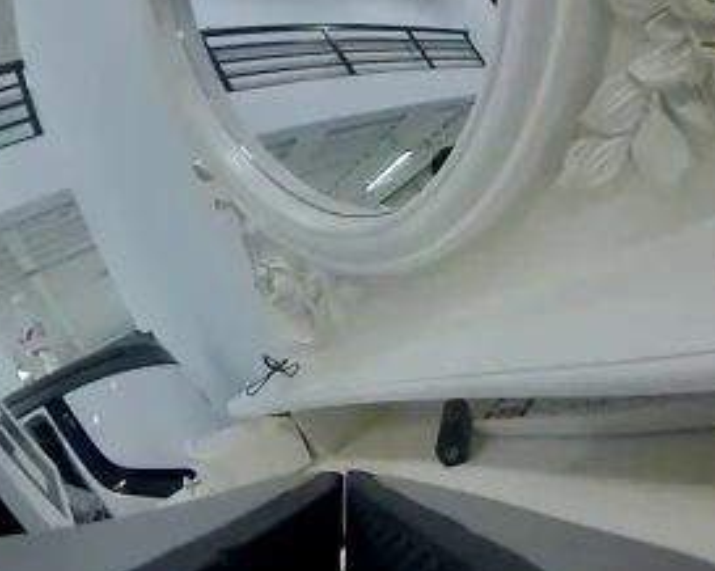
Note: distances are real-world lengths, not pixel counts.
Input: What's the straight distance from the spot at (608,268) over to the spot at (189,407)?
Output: 0.847 m
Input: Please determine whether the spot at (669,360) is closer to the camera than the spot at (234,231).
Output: Yes
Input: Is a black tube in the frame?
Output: Yes
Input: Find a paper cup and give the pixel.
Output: This photo doesn't show any paper cup.
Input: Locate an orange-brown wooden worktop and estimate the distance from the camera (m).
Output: I can't spot any orange-brown wooden worktop.
